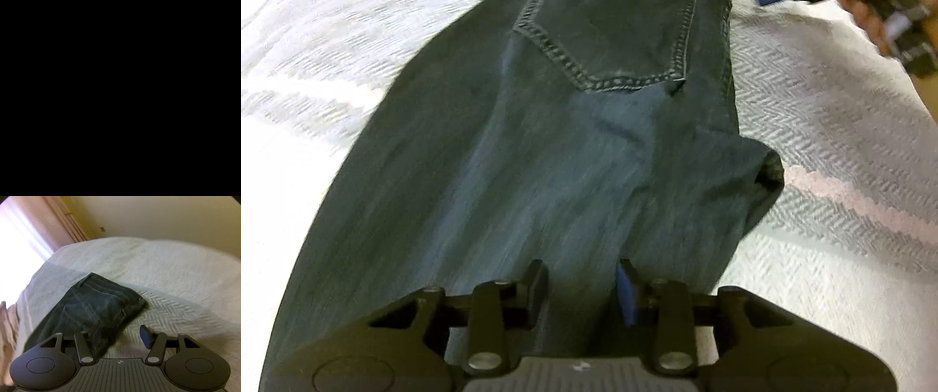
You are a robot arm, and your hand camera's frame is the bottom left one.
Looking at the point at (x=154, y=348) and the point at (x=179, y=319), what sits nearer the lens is the point at (x=154, y=348).
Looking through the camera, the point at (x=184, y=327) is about 5.6 in away.
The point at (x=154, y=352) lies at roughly 2.5 in from the camera.
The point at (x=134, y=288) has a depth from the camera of 8.6 in.
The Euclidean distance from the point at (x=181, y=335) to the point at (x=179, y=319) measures 3.1 in.
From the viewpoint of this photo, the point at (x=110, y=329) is 7.4 in away.
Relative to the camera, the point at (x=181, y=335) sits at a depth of 3.2 in.
